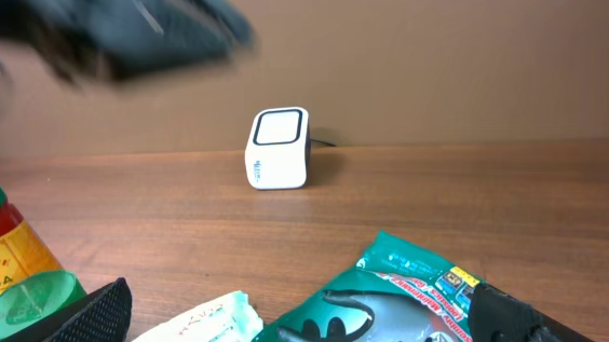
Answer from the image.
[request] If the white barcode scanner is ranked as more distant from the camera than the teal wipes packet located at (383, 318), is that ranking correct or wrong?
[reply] Correct.
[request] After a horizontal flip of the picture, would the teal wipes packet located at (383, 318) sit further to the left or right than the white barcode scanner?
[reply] Left.
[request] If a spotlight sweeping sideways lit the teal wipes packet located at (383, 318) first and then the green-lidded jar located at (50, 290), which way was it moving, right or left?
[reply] Left.
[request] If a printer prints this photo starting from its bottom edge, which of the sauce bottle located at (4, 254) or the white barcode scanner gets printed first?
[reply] The sauce bottle.
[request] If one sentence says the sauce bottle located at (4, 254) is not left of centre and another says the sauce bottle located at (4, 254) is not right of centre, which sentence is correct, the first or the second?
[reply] The second.
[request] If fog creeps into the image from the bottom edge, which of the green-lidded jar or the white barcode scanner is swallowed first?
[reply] The green-lidded jar.
